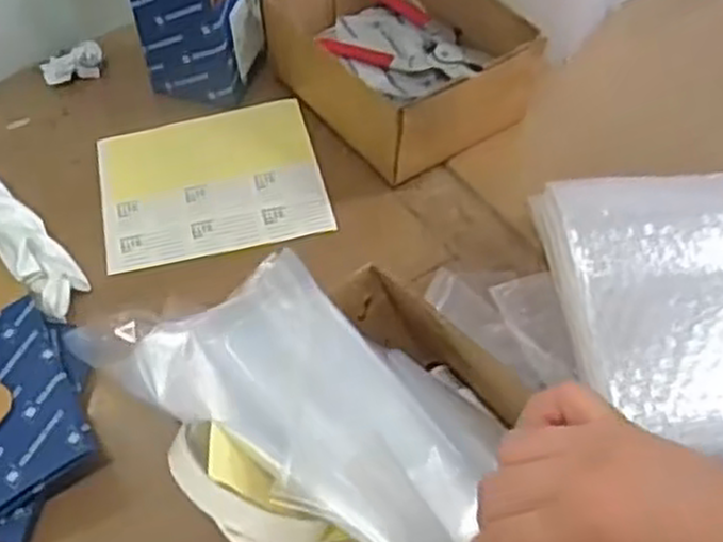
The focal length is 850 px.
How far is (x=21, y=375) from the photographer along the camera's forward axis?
56.7 centimetres

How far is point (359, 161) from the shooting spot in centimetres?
74.1

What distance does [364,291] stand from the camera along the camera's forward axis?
0.49m

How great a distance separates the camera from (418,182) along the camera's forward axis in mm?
725

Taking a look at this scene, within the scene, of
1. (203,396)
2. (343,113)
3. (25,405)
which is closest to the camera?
(203,396)

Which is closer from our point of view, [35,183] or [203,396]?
[203,396]

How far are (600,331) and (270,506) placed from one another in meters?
0.29

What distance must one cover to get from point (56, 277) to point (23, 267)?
30mm

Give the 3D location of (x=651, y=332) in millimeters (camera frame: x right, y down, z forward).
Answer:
(178, 39, 587)

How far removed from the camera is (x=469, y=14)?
30.11 inches

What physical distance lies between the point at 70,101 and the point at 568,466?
2.136ft

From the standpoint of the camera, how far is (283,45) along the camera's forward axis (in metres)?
0.76

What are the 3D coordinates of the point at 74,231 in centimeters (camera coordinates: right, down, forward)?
(-24.5, -3.4, 69.4)

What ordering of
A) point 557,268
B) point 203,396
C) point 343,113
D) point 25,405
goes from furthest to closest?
point 343,113 > point 557,268 > point 25,405 > point 203,396

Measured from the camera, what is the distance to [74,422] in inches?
21.34

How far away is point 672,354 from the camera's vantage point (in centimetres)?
57.8

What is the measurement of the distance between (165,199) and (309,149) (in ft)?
0.44

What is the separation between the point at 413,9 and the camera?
31.48 inches

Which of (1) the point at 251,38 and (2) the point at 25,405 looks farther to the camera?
(1) the point at 251,38

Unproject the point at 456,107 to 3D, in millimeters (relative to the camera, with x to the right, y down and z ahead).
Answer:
(69, -127, 682)

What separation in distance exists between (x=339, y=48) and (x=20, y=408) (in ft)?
1.36

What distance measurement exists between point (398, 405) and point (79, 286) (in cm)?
33.6

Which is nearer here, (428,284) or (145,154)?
(428,284)
